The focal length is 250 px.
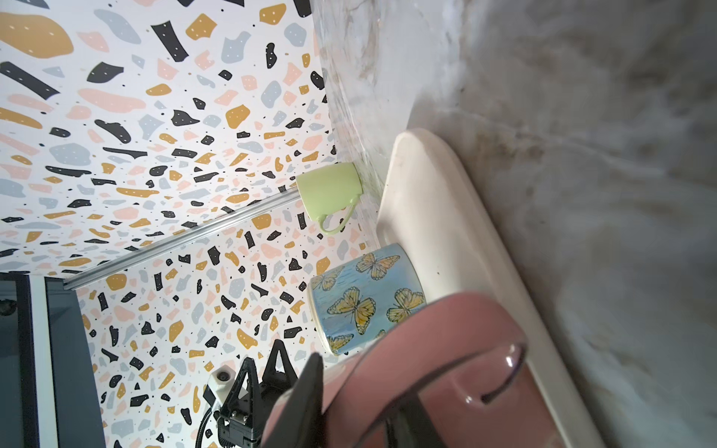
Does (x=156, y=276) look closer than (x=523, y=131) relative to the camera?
No

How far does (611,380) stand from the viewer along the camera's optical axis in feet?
0.245

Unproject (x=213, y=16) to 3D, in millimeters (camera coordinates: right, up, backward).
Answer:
(-189, 261, -340)

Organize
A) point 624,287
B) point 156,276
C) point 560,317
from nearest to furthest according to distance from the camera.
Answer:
point 624,287 → point 560,317 → point 156,276

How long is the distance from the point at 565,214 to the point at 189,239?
38.48 inches

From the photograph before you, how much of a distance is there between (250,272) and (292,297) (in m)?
0.161

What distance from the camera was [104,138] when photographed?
0.443 metres

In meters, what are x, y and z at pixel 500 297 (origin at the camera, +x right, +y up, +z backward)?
(0.052, -0.025, -0.090)

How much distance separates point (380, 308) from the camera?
0.253 metres

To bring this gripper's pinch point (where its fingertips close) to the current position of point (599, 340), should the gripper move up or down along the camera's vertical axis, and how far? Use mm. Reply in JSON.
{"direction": "up", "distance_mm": 18}

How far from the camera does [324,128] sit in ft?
2.094

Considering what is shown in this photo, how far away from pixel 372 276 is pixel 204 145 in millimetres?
487

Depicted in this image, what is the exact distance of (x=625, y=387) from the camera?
0.071 m

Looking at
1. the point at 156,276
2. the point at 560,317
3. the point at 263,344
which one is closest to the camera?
the point at 560,317

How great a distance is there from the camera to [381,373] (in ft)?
0.241

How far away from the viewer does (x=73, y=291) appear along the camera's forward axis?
2.743ft

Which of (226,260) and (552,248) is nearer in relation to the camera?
(552,248)

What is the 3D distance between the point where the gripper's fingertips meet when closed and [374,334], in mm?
179

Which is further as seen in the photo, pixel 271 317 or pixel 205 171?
pixel 271 317

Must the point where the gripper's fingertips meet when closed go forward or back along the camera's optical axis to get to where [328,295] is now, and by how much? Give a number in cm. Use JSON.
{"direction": "forward", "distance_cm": 16.4}

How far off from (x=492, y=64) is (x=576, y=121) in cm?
3.1

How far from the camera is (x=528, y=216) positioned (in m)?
0.085

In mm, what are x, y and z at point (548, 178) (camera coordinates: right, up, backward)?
(56, 12, -73)

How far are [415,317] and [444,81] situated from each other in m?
0.089

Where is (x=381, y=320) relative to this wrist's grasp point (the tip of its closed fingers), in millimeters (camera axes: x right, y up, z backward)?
(30, -44, -161)

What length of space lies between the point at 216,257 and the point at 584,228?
938 millimetres

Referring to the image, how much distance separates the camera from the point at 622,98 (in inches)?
1.98
